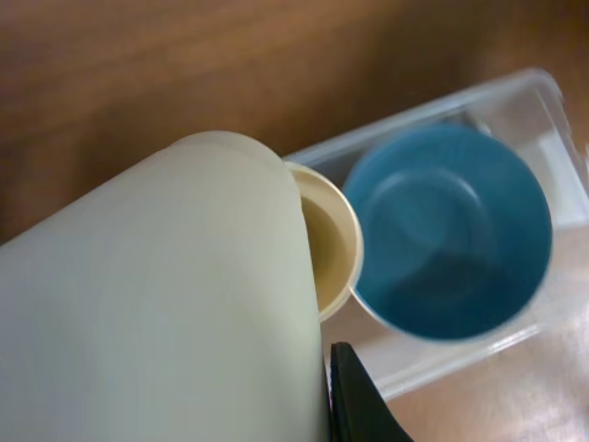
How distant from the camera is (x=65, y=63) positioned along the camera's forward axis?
0.417 metres

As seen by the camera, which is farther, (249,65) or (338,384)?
(249,65)

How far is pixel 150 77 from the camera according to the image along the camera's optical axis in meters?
0.413

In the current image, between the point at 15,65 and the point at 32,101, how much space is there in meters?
0.041

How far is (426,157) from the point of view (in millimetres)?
340

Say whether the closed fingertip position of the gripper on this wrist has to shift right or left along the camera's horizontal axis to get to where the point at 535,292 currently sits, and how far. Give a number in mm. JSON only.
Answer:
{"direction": "right", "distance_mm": 175}

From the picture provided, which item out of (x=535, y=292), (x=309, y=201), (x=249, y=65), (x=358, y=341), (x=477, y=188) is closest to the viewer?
(x=309, y=201)

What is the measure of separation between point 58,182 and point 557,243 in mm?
500

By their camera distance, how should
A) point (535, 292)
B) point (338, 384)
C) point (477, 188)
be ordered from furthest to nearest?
point (477, 188)
point (535, 292)
point (338, 384)

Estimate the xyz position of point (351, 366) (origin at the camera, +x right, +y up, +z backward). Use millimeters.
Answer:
(11, -29, -78)

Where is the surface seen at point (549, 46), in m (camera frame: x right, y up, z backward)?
(0.276, 0.190, -0.406)

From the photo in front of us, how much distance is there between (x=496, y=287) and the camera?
32.1 cm

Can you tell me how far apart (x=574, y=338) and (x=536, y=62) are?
0.955ft

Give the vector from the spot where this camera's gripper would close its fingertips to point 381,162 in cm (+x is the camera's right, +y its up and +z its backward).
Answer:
(6.5, 8.2, -23.1)

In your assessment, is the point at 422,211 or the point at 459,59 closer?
the point at 422,211

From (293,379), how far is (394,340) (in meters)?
0.331

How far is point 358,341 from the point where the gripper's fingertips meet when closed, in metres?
0.301

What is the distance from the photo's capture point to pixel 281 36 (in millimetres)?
414

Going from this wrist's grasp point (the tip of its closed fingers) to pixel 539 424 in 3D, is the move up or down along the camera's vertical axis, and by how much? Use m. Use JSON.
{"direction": "down", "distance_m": 0.165}

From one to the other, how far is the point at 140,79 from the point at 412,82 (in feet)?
0.909

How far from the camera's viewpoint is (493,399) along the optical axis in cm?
37.1

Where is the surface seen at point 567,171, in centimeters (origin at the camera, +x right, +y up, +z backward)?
(23.5, 4.3, -32.2)

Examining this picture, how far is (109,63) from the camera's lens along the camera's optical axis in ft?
1.363

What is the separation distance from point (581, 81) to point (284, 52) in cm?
31.9

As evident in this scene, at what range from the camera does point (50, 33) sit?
0.421 m

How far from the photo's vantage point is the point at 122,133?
407 millimetres
